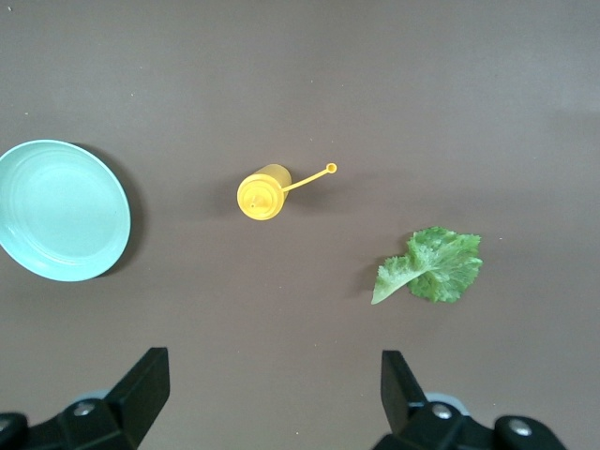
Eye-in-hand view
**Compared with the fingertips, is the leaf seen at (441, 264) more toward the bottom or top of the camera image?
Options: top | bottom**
top

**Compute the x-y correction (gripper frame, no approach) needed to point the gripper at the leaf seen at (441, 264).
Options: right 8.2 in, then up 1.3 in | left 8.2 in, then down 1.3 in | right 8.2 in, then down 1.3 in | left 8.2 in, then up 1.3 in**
right 8.2 in, then down 1.3 in

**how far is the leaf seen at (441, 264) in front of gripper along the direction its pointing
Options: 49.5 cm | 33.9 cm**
33.9 cm

